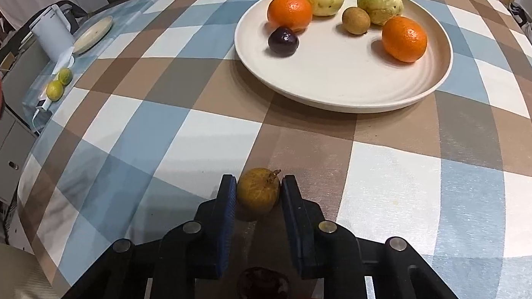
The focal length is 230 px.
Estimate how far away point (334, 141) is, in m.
0.16
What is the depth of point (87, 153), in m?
0.21
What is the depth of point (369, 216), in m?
0.12
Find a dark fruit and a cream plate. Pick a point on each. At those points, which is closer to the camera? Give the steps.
Dark fruit: at (283, 42), depth ≈ 20.0 cm
Cream plate: at (90, 37), depth ≈ 67.1 cm
Depths: 20.0 < 67.1
Answer: dark fruit
